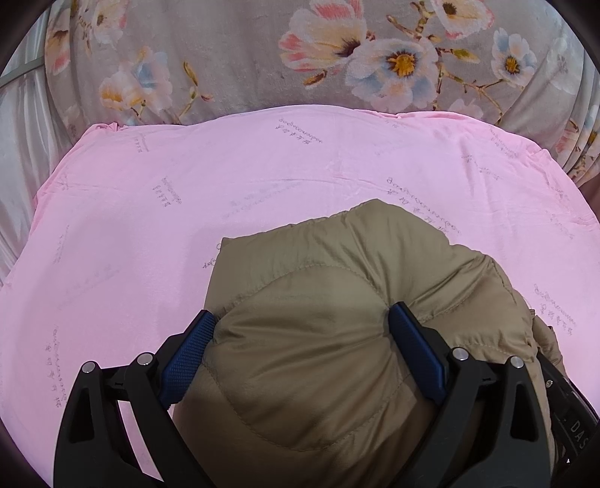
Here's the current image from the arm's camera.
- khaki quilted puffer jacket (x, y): (338,270)
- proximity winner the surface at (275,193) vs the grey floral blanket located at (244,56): The surface at (275,193)
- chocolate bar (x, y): Not in view
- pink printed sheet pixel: (263,195)
